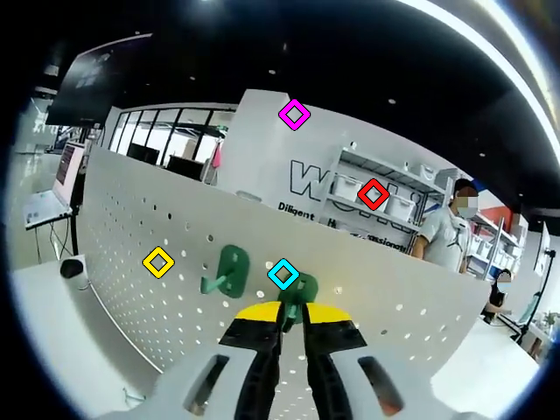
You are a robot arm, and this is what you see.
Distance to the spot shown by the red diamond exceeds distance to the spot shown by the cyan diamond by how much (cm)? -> Approximately 178 centimeters.
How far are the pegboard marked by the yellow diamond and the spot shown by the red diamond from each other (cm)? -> It's about 208 centimeters.
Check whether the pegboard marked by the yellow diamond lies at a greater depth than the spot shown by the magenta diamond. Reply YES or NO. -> NO
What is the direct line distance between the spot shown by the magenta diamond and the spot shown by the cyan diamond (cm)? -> Close to 289 centimeters.
